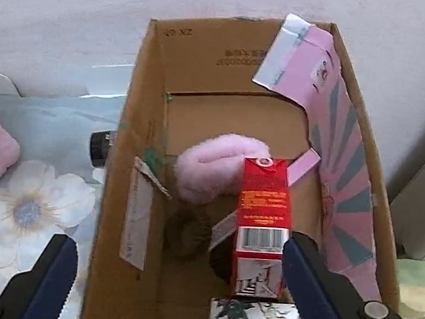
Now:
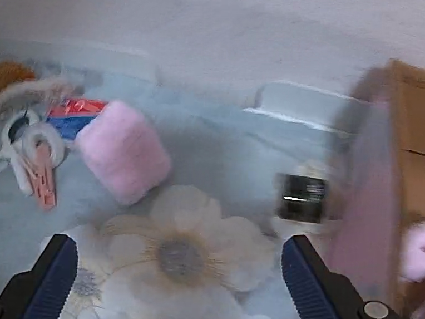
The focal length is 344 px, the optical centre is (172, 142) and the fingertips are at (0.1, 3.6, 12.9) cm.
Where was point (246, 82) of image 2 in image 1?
[71, 75]
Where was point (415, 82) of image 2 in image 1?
[180, 32]
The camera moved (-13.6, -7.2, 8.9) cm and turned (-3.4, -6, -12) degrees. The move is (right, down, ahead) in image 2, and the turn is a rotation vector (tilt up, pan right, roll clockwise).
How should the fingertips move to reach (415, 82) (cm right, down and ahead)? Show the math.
In image 1: (180, 32)
Lens distortion: too large to triangulate
Estimated depth ~ 22.9 cm
Right of the camera ~ 20.1 cm
Down from the camera ~ -5.0 cm
Offset = (right, down, depth) - fingertips = (20.1, -5.0, 22.9) - (0.1, 3.6, 12.9) = (20.0, -8.6, 10.0) cm
If I closed now, would that point be between the fingertips? no
